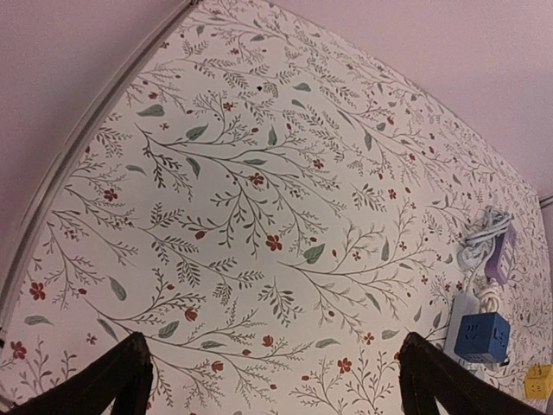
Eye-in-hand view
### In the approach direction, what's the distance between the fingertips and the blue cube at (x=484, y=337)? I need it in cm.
About 12.8 cm along the axis.

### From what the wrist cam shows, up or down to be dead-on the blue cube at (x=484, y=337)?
Should be down.

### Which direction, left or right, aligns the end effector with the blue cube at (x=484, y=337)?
Going by the photo, right.

